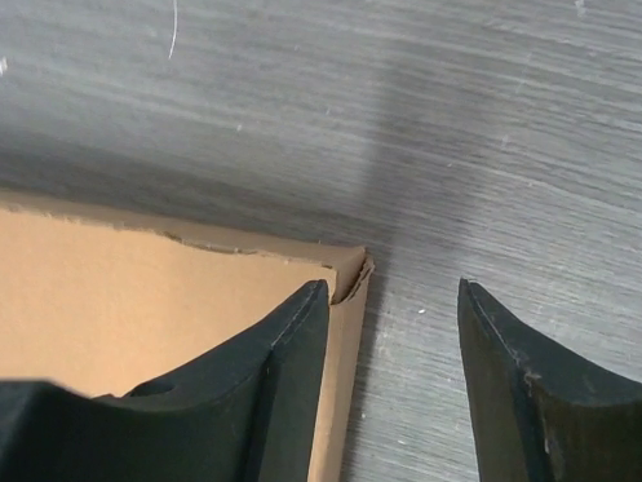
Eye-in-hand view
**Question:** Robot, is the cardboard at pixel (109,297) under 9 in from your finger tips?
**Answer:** Yes

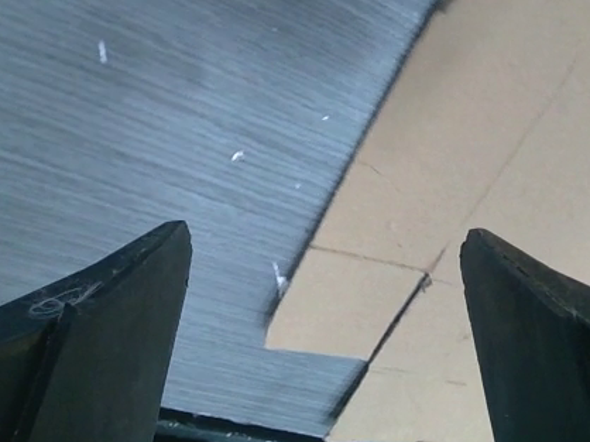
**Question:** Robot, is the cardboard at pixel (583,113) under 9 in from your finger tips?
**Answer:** Yes

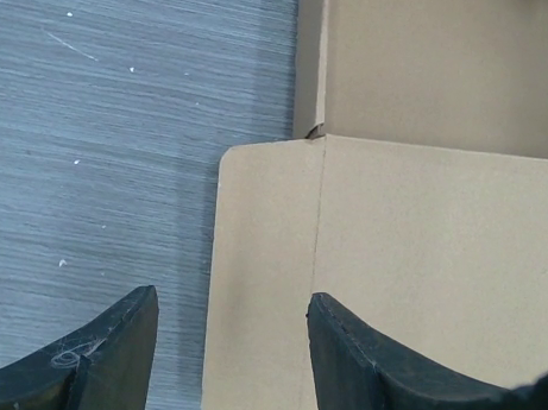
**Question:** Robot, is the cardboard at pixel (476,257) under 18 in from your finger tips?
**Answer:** Yes

